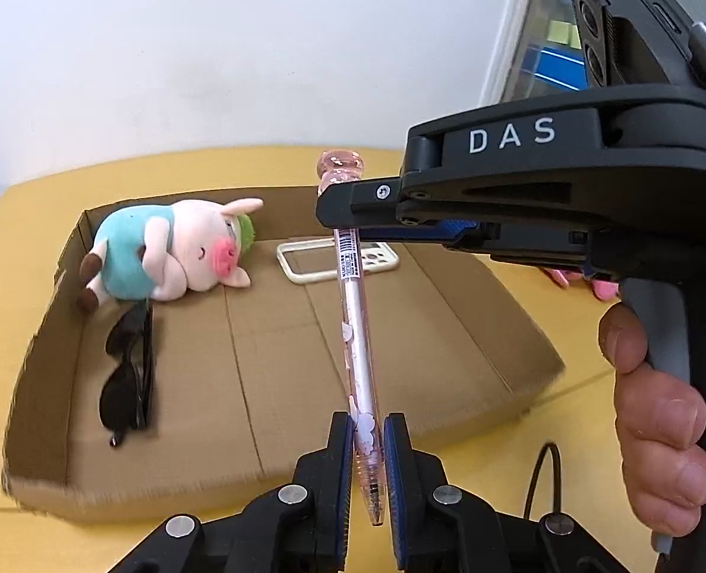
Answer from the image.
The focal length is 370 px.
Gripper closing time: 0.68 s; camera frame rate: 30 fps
closest to cam between pixel (255, 206) and pixel (407, 106)?
Answer: Pixel (255, 206)
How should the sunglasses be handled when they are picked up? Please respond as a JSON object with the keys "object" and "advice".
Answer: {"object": "sunglasses", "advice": "Grip them gently by the frame and avoid touching or scratching the lenses."}
Is distance camera to the pink pen @ (356, 334) smaller than 90 millimeters?
Answer: No
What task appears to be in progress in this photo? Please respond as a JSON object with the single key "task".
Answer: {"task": "passing a pink pen from one gripper to another"}
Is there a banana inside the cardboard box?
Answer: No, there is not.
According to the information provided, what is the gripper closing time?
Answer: The gripper closing time is 0.68 s.
